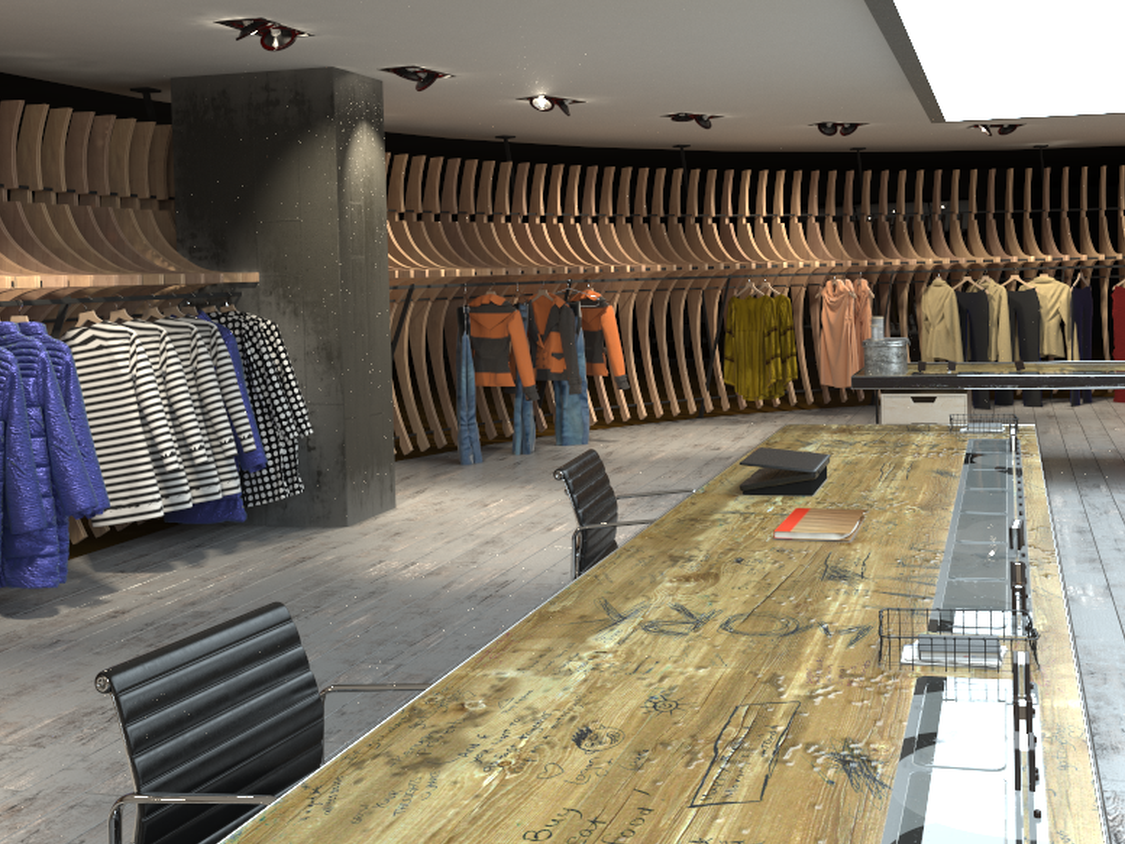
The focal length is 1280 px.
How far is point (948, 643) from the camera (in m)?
2.440
